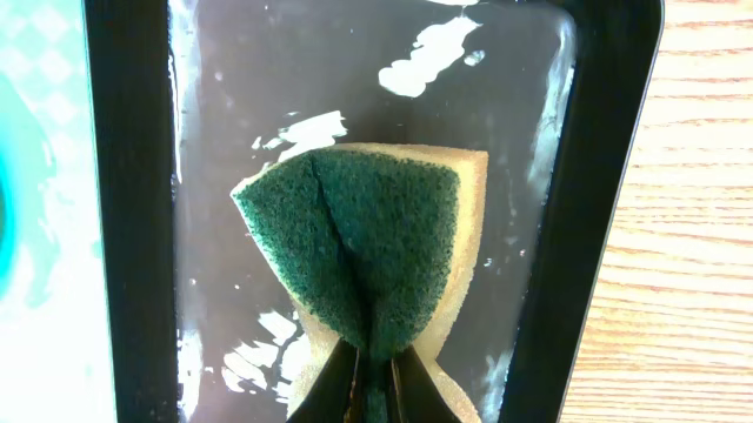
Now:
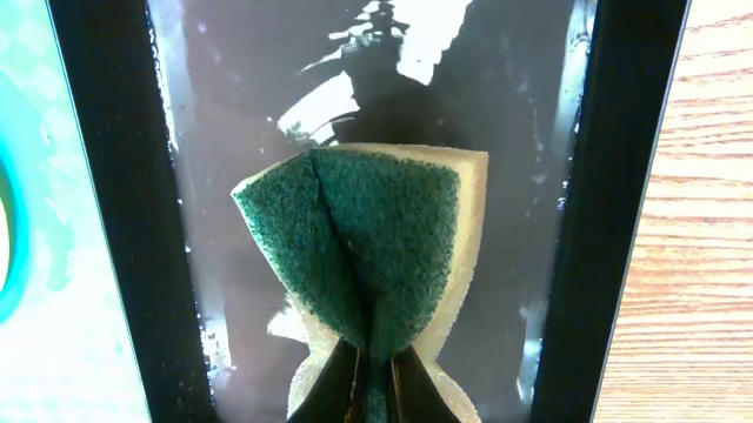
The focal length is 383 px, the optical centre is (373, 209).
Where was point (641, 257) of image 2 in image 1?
[597, 317]
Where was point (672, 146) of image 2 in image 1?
[625, 221]
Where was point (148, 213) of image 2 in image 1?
[144, 242]
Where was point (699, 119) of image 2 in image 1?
[648, 201]
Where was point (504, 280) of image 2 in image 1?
[473, 329]
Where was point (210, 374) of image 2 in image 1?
[179, 403]
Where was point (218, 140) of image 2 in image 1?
[219, 178]
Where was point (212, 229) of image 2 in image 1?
[202, 260]
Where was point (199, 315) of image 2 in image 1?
[179, 344]
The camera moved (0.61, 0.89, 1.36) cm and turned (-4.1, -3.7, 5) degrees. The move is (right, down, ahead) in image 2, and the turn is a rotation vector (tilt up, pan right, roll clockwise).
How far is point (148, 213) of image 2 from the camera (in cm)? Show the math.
In image 1: (144, 242)
Lens distortion: small
Corrected for the turn = (144, 242) rotated by (4.1, 3.7, -5) degrees = (180, 232)
Parallax in x = 180 - 148 = 32 px
Pixels from centre = 180 - 373 = -193 px
Depth = (focal length · move right - pixels from centre · move ahead) / parallax = (383 · 0.61 - (-193) · 1.36) / 32 = (233.63 - (-262.48)) / 32 = 496.11 / 32 = 15.5 cm
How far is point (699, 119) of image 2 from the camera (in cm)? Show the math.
In image 1: (648, 201)
Lens distortion: small
Corrected for the turn = (648, 201) rotated by (4.1, 3.7, -5) degrees = (686, 146)
Parallax in y = 146 - 119 = 27 px
Pixels from centre = 146 - 209 = -63 px
Depth = (focal length · move down - pixels from centre · move ahead) / parallax = (383 · 0.89 - (-63) · 1.36) / 27 = (340.87 - (-85.68)) / 27 = 426.55 / 27 = 15.8 cm
